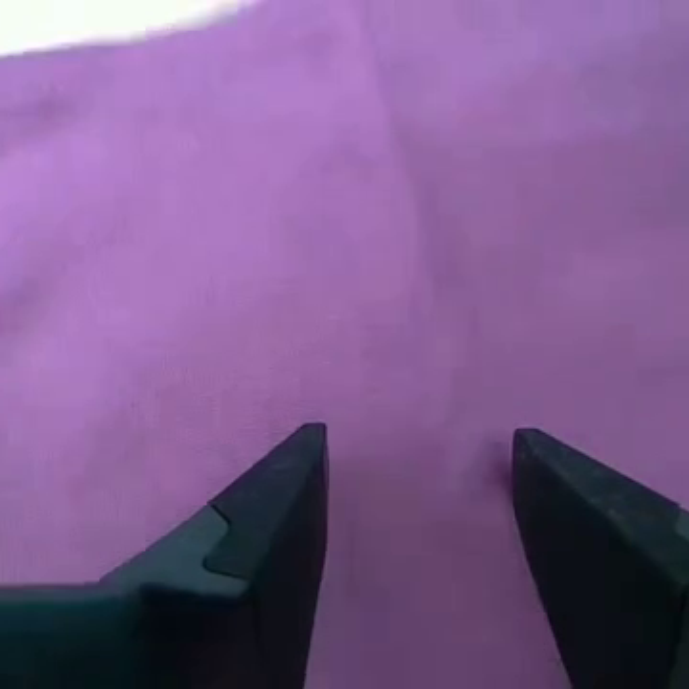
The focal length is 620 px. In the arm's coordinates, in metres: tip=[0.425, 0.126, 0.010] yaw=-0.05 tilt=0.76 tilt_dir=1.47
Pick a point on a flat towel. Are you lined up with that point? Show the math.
Flat towel: pixel (416, 414)
Going straight down, the gripper lands at: (415, 462)
Gap right in the image ≈ 0.000 m
Gap up in the image ≈ 0.009 m
Image right, in the arm's axes = (cos(yaw), sin(yaw)) = (cos(-0.05), sin(-0.05)) = (0.999, -0.050)
Image up, in the arm's axes = (-sin(yaw), cos(yaw)) = (0.050, 0.999)
Move = gap right * image right + gap up * image up = 0.000 * (0.999, -0.050) + 0.009 * (0.050, 0.999) = (0.000, 0.009) m
New position = tip + move = (0.425, 0.126) + (0.000, 0.009) = (0.425, 0.135) m
Length of the move = sqrt(0.000^2 + 0.009^2) = 0.009 m
Lined up (within 0.02 m)? 0.009 < 0.02, so yes
